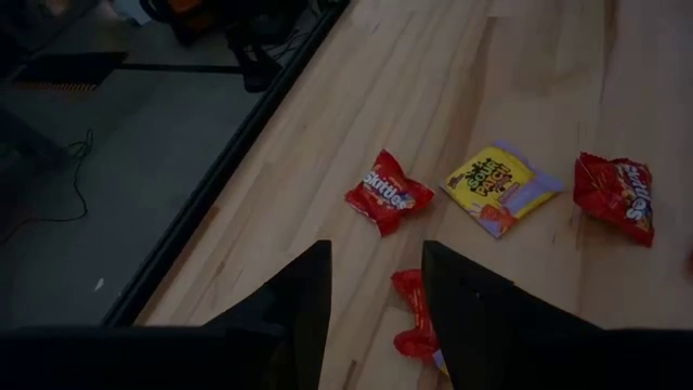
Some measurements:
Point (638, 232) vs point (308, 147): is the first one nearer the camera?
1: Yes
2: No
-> 1
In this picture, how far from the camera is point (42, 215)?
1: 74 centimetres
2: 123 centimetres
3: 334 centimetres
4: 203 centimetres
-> 4
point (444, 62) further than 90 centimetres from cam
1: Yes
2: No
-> 2
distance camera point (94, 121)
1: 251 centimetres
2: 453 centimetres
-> 1
